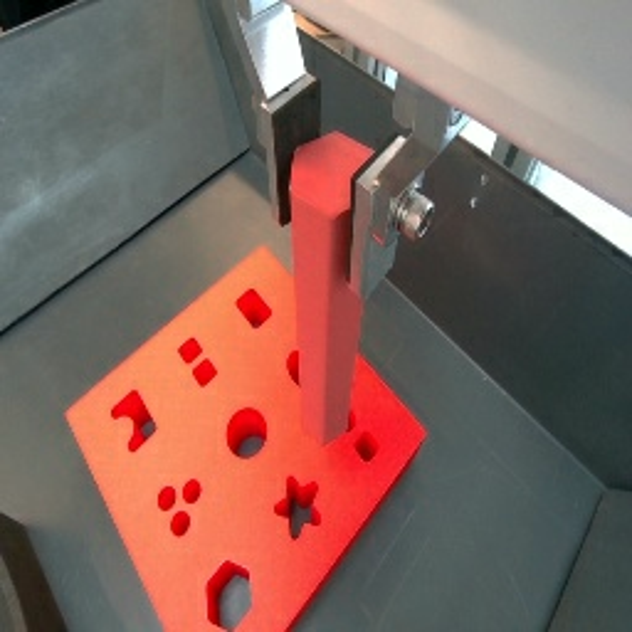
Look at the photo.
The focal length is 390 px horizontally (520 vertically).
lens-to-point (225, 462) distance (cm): 32.2
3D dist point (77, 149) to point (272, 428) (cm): 35.0
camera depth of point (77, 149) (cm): 45.4
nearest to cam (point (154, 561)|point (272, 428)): point (154, 561)
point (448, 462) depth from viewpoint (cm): 37.5
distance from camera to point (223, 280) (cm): 40.8
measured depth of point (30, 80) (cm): 41.5
